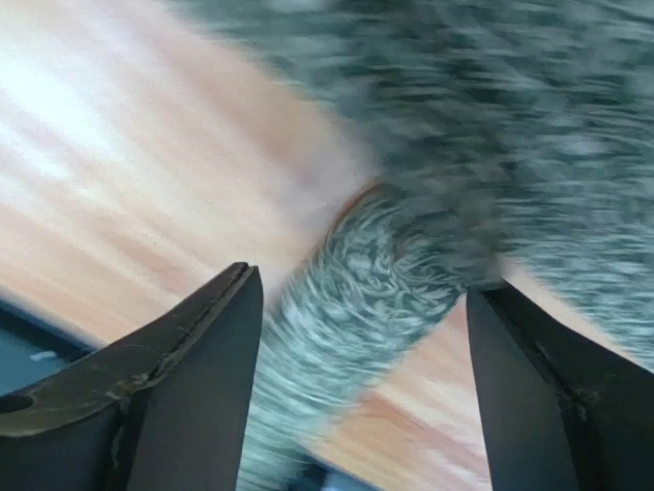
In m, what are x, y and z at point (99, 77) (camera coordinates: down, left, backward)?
(-0.034, 0.046, -0.137)

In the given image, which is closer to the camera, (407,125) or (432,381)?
(407,125)

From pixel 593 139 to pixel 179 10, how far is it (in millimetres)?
82

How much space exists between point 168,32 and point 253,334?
0.063m

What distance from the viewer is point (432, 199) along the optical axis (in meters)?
0.146

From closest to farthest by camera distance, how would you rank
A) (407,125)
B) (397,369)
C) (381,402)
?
1. (407,125)
2. (397,369)
3. (381,402)

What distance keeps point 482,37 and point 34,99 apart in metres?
0.096

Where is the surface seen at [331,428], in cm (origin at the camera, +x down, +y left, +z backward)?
(7.4, -0.2, -27.8)

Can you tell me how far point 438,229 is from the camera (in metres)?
0.153

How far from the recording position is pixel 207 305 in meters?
0.116

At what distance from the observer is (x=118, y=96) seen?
14.0cm

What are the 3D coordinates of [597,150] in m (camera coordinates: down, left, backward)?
(-0.019, -0.054, -0.128)

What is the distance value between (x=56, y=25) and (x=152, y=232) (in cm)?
6.7

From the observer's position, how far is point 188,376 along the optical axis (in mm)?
95

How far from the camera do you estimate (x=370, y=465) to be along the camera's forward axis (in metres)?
0.312

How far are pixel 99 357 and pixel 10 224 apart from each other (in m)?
0.112

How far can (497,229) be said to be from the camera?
0.496ft

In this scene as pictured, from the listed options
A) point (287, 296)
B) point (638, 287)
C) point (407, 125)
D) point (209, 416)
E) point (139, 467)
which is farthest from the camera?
point (287, 296)

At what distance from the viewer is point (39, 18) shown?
0.414 ft

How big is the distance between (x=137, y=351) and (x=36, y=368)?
0.646 ft

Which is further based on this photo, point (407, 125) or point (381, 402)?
point (381, 402)

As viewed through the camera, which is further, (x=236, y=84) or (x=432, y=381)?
(x=432, y=381)

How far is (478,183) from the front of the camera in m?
0.140
